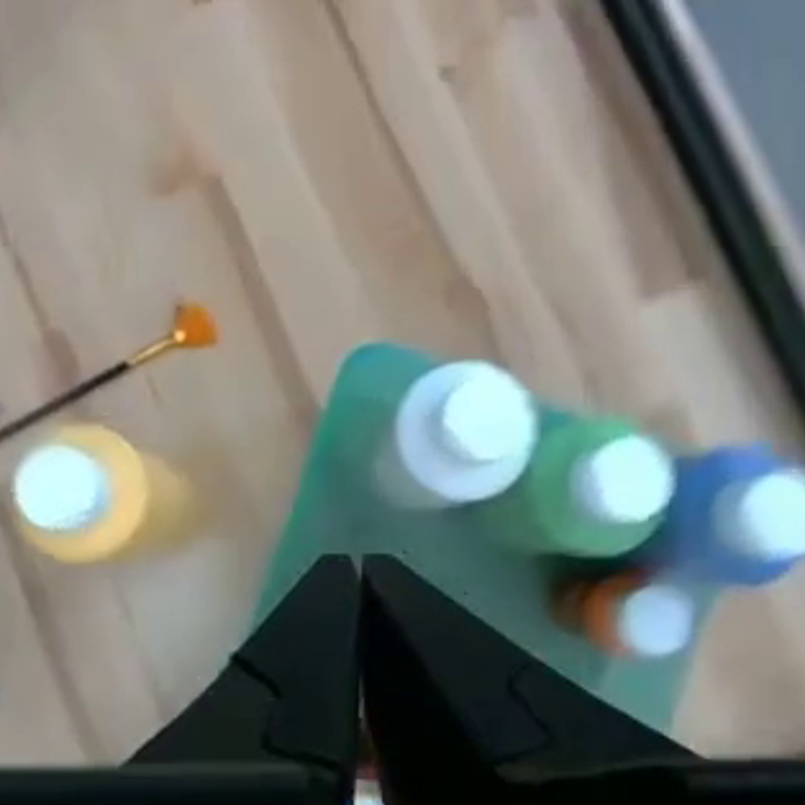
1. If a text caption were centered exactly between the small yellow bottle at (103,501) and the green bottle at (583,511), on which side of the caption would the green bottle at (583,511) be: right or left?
Right
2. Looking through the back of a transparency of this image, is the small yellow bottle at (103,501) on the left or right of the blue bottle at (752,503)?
Right
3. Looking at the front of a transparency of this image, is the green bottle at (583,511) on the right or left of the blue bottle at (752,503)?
Left
